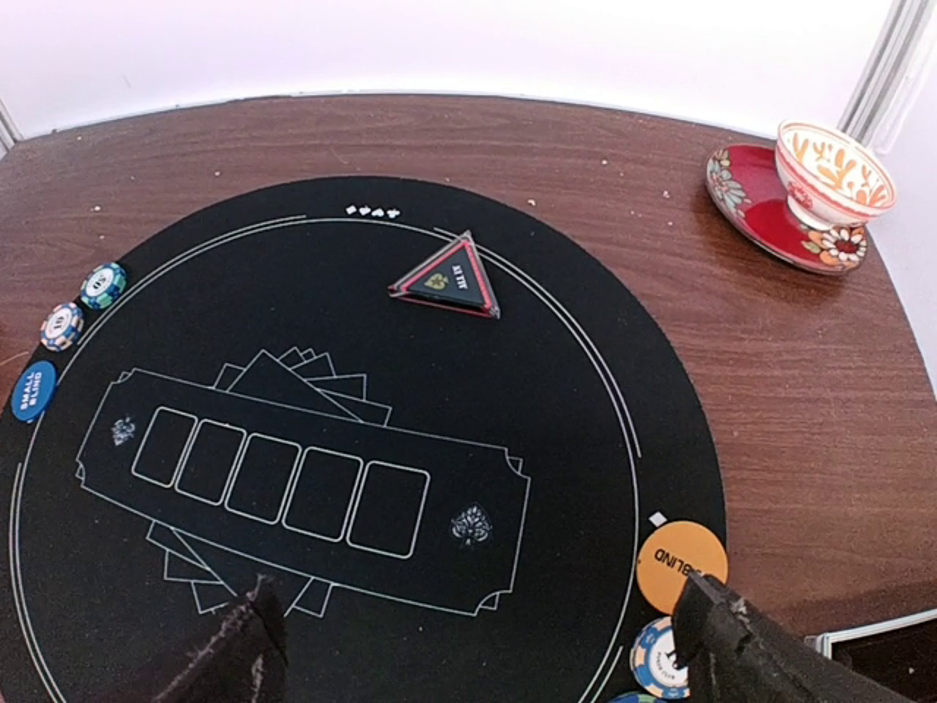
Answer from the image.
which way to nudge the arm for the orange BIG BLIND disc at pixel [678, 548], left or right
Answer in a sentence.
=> With respect to the fingers, the orange BIG BLIND disc at pixel [678, 548] is located on the right.
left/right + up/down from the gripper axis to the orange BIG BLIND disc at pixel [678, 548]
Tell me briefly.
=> You'd move 0.098 m to the right and 0.091 m down.
